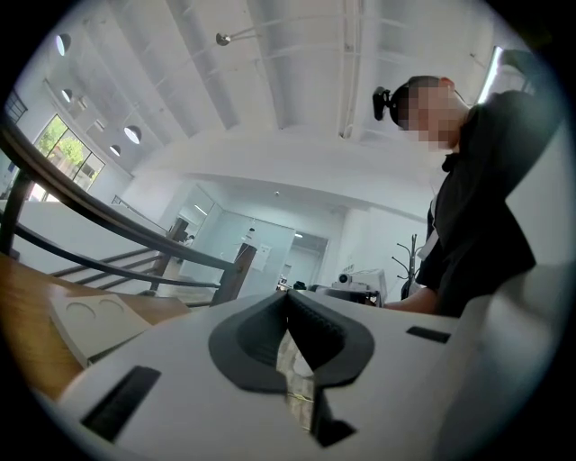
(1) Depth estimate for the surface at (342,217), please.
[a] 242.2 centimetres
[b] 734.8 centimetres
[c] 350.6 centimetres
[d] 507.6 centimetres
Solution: c
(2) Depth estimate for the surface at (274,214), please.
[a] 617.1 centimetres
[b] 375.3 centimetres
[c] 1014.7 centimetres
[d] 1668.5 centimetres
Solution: b
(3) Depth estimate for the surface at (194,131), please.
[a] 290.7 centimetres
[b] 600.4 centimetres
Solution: a
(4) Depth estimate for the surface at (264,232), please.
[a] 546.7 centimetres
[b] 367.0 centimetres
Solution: b
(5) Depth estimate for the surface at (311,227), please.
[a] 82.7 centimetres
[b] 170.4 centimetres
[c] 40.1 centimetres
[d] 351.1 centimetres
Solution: d
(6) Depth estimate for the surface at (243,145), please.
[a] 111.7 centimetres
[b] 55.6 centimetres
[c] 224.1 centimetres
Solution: c
